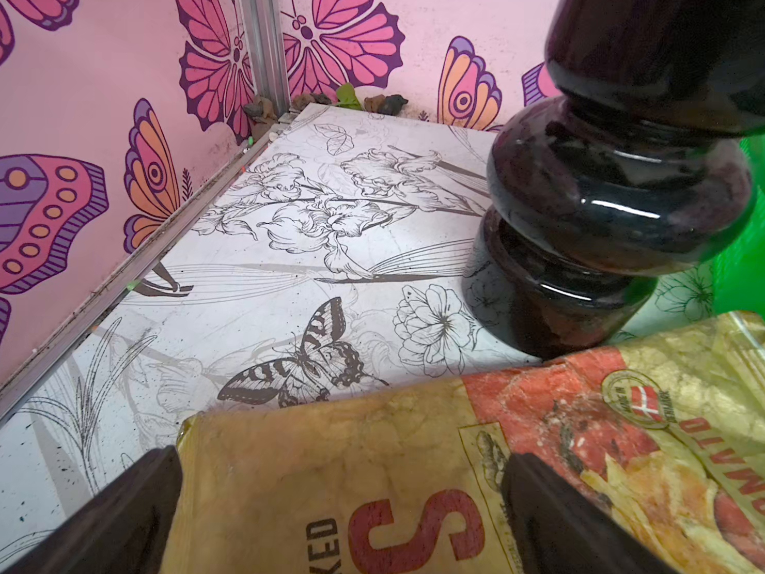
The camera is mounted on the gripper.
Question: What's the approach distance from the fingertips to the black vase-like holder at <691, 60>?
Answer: Still 0.048 m.

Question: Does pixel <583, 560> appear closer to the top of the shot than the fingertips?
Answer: No.

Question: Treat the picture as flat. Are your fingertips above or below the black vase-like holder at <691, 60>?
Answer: In the picture, the fingertips are below the black vase-like holder at <691, 60>.

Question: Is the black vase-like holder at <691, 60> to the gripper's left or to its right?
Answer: Confirmed: right.

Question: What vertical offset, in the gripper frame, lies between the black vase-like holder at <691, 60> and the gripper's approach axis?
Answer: It's 0.094 m up.

